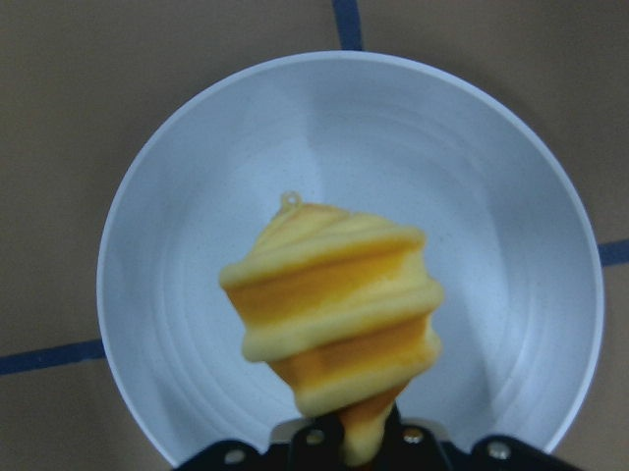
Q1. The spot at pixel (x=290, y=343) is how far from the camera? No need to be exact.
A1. 5 in

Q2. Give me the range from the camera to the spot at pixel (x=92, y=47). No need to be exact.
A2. 8 in

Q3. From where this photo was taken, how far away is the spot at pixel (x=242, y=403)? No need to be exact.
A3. 8 in

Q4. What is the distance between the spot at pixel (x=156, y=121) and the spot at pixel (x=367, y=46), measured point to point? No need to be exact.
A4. 4 in

